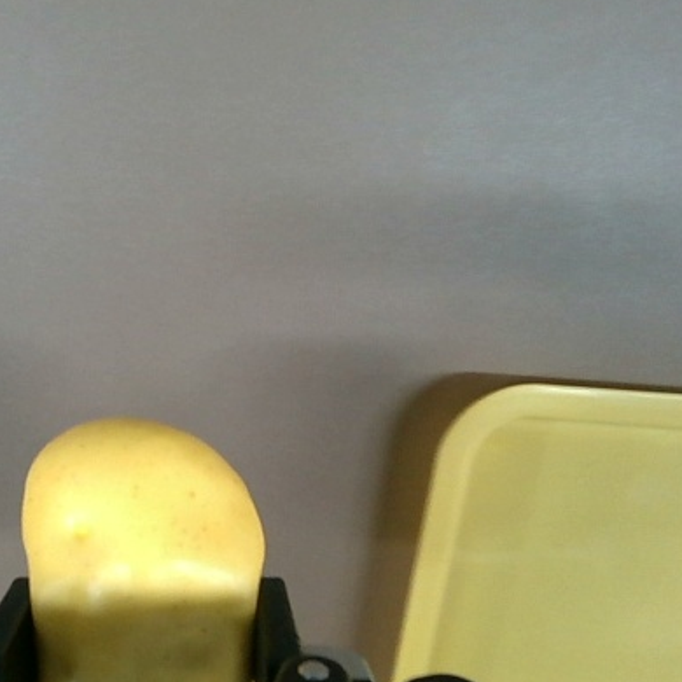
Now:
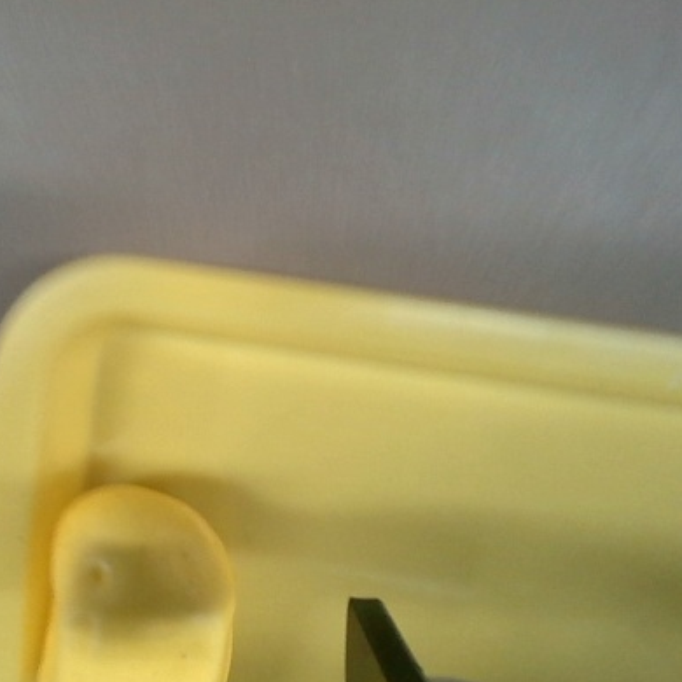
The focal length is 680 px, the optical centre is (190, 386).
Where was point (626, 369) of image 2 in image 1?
out of view
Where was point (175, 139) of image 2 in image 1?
[540, 308]
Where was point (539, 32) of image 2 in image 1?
out of view
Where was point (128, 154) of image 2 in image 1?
[507, 319]
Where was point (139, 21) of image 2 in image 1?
[522, 237]
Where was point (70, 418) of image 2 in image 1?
[454, 492]
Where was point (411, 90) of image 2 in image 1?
out of view
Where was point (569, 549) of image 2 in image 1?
out of view
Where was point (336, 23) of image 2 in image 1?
[650, 233]
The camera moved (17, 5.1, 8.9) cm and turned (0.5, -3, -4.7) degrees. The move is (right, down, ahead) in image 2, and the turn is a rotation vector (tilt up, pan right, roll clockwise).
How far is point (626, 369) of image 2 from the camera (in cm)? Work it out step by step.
Match in image 1: out of view, so can't triangulate
Depth by eye ≈ 18.9 cm
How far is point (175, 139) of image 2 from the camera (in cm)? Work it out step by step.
Match in image 1: (540, 308)
Lens distortion: small
Without the rotation = (540, 308) rotated by (-0.5, 3, 4.7) degrees = (591, 343)
Shift in x = 591 − 175 = 416 px
Pixels from centre = 591 − 190 = 401 px
Depth = (focal length × move right − pixels from centre × move ahead) / shift = (680 × 17 − 401 × 8.9) / 416 = (11560 − 3568.9) / 416 = 7991.1 / 416 = 19.2 cm
